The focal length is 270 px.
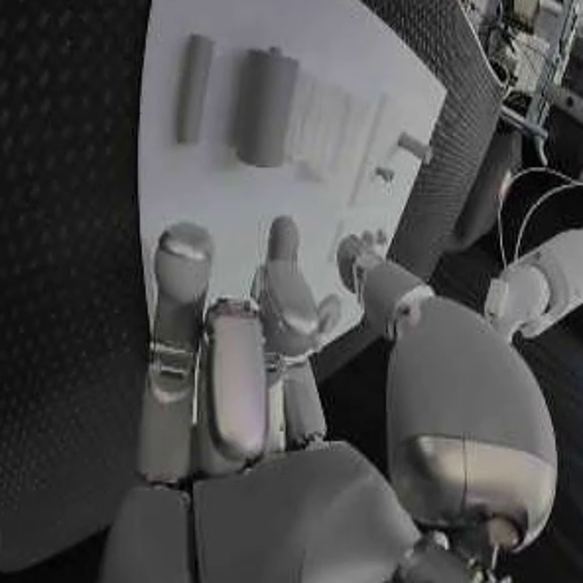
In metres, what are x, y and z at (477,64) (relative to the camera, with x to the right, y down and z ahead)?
(0.319, -0.331, 0.327)

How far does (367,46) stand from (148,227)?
0.216 metres

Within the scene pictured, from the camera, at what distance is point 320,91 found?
0.192m

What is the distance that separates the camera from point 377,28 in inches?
7.34

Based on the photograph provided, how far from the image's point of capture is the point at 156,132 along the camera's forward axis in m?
0.139

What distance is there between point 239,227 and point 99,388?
17.2 centimetres

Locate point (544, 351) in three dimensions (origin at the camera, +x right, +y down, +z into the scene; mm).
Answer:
(2111, 417, 1551)

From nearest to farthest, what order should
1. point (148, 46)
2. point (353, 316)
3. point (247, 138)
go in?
1. point (148, 46)
2. point (247, 138)
3. point (353, 316)

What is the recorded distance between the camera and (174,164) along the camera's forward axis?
15.6cm

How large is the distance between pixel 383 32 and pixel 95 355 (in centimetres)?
33.7

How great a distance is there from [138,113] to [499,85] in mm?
702

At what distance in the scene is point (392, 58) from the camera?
0.215 m

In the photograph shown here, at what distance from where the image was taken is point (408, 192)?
388 millimetres

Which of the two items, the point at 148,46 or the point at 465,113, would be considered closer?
the point at 148,46

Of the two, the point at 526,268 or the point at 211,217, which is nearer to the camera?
the point at 211,217

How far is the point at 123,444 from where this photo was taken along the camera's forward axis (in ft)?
0.821

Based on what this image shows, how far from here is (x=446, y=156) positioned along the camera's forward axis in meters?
0.424

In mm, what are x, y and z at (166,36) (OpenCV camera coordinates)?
(-72, -110, 112)

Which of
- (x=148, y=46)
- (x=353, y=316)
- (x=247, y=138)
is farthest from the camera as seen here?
(x=353, y=316)

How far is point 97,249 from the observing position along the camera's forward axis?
15.1 cm

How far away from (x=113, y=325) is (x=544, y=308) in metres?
0.542

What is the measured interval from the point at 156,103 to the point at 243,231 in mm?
110

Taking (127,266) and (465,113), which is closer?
(127,266)
